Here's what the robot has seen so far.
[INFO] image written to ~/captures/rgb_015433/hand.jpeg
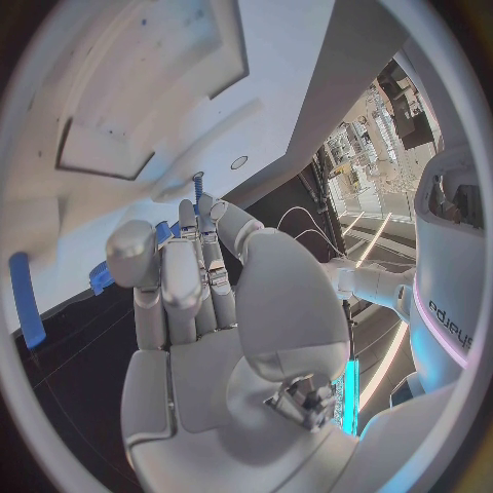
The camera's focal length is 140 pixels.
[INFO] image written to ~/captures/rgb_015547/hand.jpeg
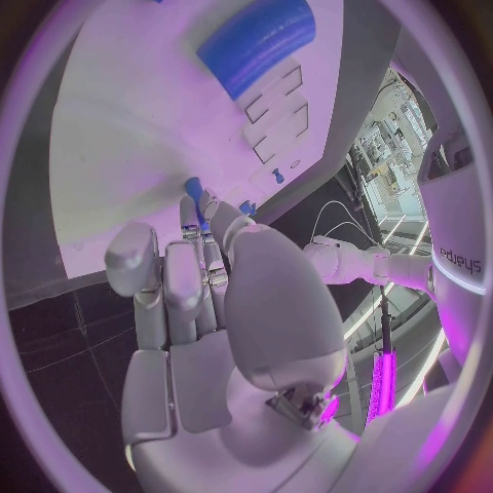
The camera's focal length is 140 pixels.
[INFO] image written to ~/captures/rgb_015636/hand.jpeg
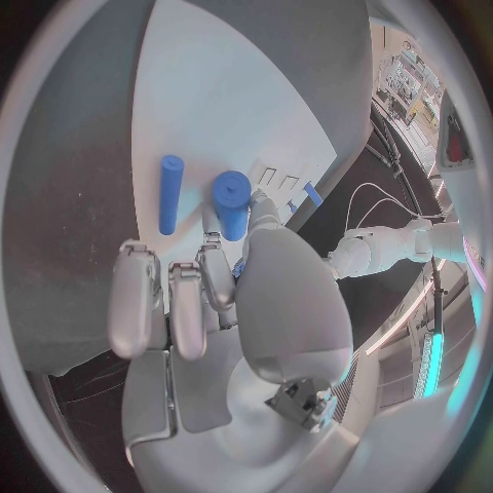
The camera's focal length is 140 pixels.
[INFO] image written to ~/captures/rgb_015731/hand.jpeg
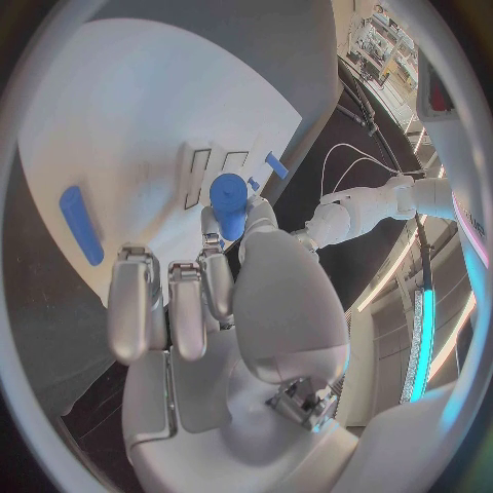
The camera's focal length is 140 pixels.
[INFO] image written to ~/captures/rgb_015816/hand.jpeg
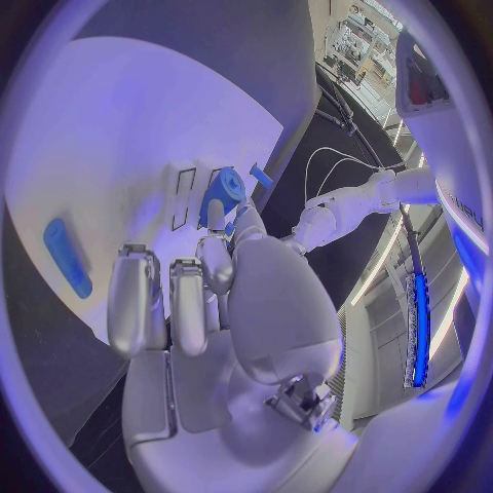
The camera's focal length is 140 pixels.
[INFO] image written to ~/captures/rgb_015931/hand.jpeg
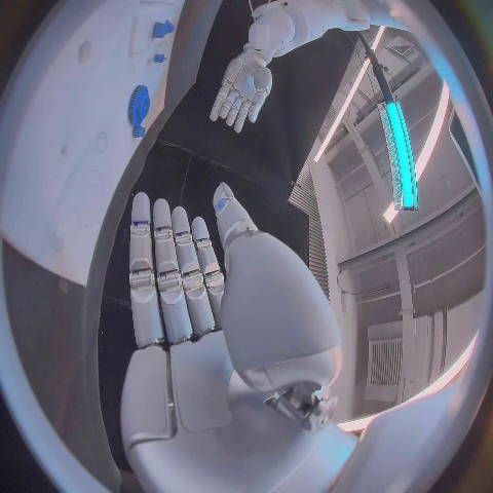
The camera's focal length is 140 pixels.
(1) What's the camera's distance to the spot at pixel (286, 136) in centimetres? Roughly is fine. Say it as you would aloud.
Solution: ninety-three centimetres
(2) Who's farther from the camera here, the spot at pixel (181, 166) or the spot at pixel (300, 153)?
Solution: the spot at pixel (300, 153)
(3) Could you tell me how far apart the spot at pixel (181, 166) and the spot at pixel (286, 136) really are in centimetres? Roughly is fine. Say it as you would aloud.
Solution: eighty-two centimetres
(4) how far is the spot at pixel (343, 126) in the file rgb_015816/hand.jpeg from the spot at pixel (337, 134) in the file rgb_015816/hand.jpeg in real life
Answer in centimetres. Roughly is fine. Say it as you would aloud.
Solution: five centimetres
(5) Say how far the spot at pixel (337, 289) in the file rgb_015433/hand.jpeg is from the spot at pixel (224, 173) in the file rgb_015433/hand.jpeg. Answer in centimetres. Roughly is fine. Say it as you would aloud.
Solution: forty-six centimetres
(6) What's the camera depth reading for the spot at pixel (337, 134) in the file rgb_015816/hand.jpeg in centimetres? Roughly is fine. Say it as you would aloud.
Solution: fifty centimetres
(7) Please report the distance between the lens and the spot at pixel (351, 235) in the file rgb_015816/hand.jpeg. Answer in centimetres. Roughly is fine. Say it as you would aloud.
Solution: eighty-six centimetres
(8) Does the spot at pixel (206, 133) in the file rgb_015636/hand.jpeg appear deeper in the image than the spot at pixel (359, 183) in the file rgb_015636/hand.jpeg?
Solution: no
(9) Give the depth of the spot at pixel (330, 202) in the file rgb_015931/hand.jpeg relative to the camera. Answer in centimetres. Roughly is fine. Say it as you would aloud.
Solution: two hundred centimetres
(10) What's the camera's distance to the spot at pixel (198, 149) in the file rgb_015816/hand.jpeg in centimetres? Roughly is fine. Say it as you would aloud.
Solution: eleven centimetres
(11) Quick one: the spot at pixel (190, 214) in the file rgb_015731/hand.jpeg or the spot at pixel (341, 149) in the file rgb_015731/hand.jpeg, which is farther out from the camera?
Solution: the spot at pixel (341, 149) in the file rgb_015731/hand.jpeg
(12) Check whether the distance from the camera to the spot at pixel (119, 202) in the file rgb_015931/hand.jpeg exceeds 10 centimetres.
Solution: yes
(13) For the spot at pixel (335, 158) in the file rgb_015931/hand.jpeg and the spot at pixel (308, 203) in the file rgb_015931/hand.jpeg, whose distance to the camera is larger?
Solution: the spot at pixel (335, 158) in the file rgb_015931/hand.jpeg
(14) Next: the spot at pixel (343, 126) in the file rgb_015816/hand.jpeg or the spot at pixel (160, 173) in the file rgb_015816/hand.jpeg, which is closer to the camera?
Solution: the spot at pixel (160, 173) in the file rgb_015816/hand.jpeg
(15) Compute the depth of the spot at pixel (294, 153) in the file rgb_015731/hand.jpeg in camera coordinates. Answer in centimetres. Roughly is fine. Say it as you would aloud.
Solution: forty centimetres
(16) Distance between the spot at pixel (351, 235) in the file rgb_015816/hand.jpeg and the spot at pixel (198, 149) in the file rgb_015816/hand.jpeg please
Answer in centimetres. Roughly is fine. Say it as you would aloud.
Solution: one hundred fifteen centimetres
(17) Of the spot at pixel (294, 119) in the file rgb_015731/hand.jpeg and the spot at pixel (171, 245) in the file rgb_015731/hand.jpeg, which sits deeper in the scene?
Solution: the spot at pixel (294, 119) in the file rgb_015731/hand.jpeg
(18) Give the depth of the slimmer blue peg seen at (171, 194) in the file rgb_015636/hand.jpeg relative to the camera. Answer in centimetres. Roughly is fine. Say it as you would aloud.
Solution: eight centimetres
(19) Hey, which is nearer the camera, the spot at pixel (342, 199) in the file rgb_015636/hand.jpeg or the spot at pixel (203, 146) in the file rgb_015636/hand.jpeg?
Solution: the spot at pixel (203, 146) in the file rgb_015636/hand.jpeg
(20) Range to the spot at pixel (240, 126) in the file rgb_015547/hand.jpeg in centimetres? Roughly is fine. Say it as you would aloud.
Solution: eleven centimetres
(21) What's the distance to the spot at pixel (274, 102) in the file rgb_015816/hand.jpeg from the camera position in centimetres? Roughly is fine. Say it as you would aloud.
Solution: sixteen centimetres
